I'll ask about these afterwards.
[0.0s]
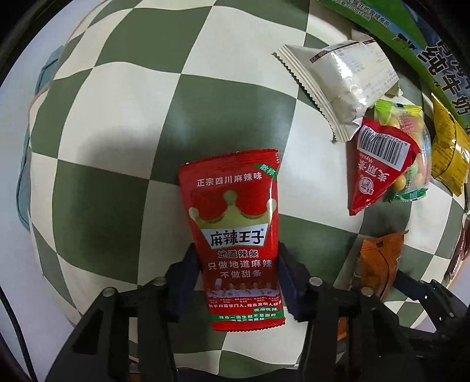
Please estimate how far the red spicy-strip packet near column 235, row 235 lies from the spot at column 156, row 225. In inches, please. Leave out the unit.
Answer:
2.0
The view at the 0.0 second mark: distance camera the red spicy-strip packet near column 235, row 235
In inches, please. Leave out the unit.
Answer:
3.9
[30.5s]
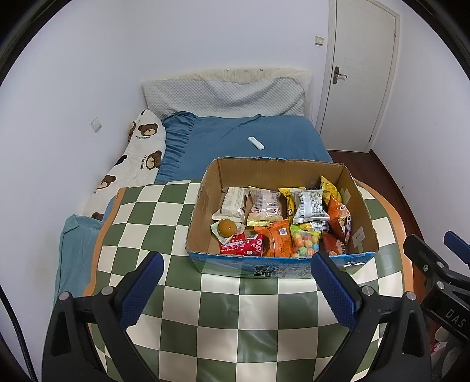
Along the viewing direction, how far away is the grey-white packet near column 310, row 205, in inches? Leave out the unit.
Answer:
13.7
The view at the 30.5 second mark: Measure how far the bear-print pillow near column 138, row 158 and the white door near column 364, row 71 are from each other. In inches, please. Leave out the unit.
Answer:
84.3
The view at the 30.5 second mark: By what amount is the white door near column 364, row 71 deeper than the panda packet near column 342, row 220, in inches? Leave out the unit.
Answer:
30.0
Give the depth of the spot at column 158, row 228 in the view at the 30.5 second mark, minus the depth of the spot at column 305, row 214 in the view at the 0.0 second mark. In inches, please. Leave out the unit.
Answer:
11.5
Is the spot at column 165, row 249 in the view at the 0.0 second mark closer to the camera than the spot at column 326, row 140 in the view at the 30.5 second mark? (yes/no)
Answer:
Yes.
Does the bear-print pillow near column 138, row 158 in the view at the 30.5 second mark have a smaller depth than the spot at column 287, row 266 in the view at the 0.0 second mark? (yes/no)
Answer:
No.
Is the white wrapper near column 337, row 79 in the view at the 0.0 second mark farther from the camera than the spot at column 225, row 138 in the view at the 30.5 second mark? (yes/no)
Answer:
No.
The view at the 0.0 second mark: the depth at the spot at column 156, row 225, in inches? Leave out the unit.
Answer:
4.2
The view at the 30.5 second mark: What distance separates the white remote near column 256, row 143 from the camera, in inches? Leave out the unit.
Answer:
48.0
